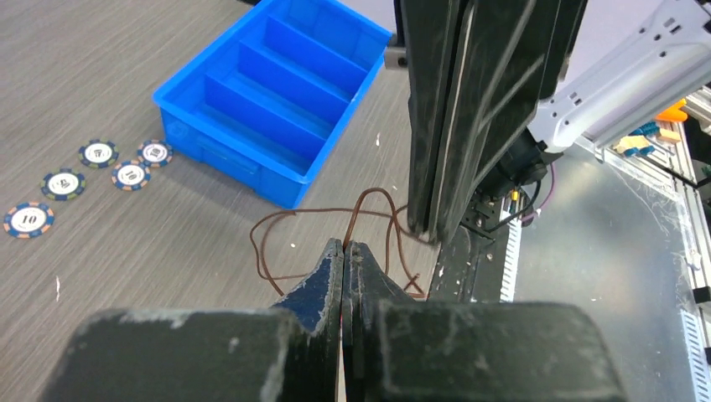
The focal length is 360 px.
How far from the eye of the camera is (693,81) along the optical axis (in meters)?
0.649

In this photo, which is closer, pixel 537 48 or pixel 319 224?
pixel 537 48

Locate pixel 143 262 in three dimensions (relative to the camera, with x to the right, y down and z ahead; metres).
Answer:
(-0.230, 0.066, 0.391)

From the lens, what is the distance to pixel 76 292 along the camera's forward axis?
358mm

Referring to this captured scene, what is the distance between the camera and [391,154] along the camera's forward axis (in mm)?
588

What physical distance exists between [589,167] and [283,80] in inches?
25.36

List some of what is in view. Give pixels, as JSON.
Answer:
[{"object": "brown cable", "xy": [370, 201]}]

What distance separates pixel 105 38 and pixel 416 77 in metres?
0.577

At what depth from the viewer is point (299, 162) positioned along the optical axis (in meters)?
0.515

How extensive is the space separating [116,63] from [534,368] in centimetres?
61.5

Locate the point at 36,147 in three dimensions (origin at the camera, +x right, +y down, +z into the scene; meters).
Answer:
(-0.364, -0.062, 0.409)

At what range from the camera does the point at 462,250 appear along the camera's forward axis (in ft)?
1.782

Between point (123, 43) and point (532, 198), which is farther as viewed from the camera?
point (532, 198)

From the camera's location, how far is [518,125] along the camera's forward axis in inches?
5.71

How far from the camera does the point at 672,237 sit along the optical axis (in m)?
0.737

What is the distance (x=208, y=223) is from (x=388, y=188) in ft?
0.855

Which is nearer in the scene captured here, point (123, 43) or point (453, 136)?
point (453, 136)

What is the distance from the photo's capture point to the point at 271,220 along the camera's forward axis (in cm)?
46.5
